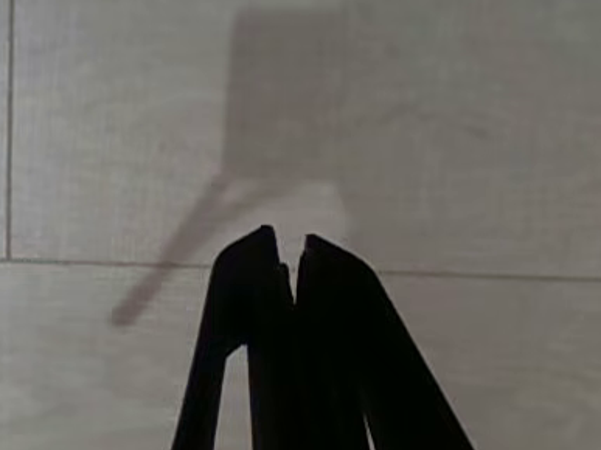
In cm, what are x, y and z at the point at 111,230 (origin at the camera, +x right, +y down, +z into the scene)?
(-6.9, 0.2, 35.7)

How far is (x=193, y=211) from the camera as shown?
0.36 m

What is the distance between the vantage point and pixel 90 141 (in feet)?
1.14

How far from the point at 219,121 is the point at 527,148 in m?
0.12

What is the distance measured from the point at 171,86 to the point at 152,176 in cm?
3.2

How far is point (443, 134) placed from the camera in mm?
373

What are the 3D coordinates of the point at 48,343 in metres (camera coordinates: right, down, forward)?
(-0.094, 0.044, 0.362)

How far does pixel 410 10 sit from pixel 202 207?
10.0 centimetres

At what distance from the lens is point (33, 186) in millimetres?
348

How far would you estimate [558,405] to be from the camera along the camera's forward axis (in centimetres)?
40.9

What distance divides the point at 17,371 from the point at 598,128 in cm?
23.4

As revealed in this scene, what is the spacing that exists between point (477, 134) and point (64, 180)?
15.0 cm

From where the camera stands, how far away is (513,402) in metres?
0.40

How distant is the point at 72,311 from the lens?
1.184 feet

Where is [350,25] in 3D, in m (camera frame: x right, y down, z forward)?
(0.016, -0.069, 0.357)

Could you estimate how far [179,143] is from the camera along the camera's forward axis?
35.5 centimetres

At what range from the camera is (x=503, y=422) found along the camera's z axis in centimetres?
40.6

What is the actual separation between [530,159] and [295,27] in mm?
101
